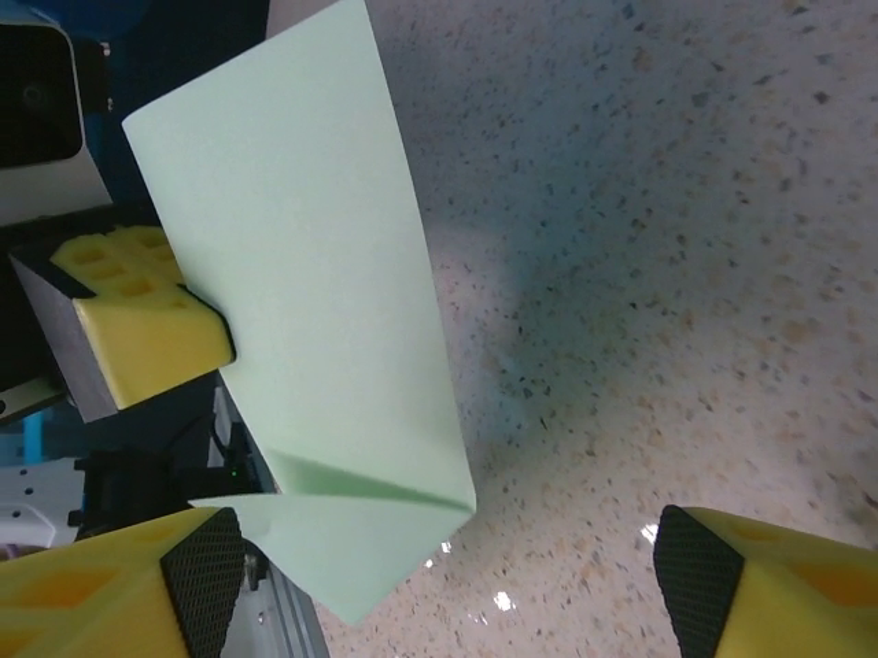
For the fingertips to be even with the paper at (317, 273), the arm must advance 40 millimeters.
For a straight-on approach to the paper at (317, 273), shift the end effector 28 millimeters left and 33 millimeters up.
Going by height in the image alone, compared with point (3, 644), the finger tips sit higher.
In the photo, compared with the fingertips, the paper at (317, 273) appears higher.
